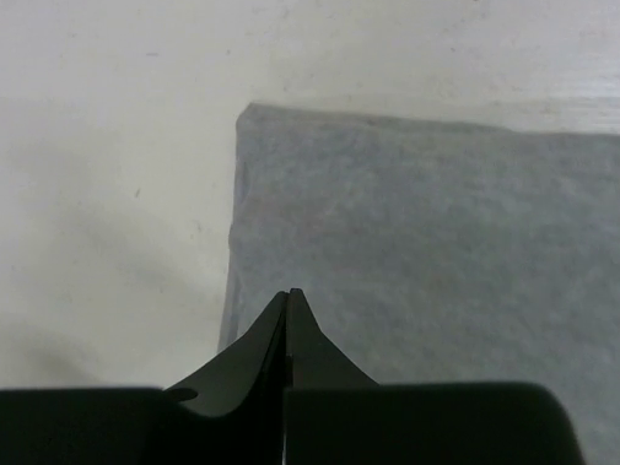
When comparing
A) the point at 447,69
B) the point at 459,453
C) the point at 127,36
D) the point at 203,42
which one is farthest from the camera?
the point at 127,36

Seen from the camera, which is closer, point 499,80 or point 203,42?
point 499,80

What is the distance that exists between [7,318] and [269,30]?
0.306 m

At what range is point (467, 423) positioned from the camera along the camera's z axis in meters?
0.032

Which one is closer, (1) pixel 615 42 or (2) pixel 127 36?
(1) pixel 615 42

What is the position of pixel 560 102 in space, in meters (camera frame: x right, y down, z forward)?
(0.103, -0.054, 0.200)

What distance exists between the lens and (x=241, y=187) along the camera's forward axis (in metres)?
0.272

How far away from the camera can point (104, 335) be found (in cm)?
32.9

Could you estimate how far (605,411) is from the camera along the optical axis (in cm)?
19.6

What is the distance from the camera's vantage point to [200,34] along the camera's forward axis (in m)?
0.281

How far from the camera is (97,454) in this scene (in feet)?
0.101

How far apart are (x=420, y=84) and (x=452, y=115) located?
22 mm

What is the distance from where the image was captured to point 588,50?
0.194m

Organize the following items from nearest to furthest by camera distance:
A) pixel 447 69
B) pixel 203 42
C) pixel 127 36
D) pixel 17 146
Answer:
pixel 447 69 < pixel 203 42 < pixel 127 36 < pixel 17 146

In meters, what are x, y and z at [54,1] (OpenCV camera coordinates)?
(-0.180, -0.163, 0.338)

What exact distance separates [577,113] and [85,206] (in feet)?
0.979

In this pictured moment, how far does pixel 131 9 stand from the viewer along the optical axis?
30.5 centimetres

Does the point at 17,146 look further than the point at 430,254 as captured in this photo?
Yes

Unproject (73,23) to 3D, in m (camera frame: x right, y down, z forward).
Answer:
(-0.163, -0.144, 0.330)

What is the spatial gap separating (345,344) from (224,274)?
0.271 ft

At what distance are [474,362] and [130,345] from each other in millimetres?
218

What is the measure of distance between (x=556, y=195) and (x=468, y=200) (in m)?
0.036

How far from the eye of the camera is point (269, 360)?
0.305 ft
